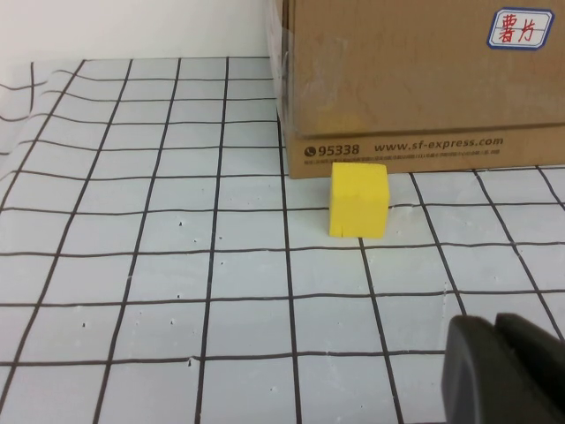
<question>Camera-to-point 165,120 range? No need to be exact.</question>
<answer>Approx. 48 cm.</answer>
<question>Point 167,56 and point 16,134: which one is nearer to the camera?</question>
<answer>Point 16,134.</answer>
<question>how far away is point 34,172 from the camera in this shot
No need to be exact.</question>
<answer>Approx. 41 cm.</answer>
